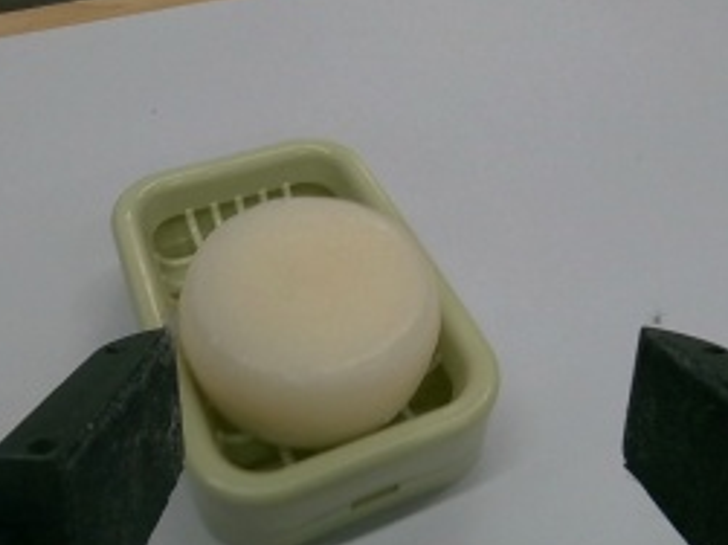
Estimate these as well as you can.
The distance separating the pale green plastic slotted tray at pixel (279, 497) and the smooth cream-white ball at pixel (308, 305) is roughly 0.046 m.
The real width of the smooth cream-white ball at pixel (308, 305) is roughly 0.066 m.
